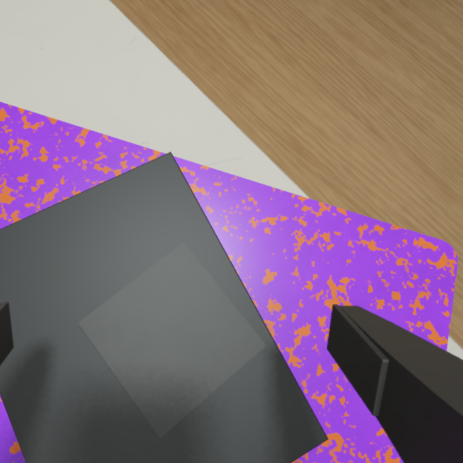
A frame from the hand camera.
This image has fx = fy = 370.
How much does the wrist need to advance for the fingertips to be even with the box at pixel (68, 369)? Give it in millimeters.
About 48 mm, forward only.
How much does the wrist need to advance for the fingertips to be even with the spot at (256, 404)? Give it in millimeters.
About 42 mm, forward only.
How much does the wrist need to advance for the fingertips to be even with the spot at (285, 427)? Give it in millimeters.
About 37 mm, forward only.
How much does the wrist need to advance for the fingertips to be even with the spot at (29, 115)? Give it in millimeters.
About 186 mm, forward only.
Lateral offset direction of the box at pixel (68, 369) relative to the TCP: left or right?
Left, that's it.
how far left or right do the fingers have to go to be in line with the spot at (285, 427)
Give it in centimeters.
5.1 cm to the right, approximately.
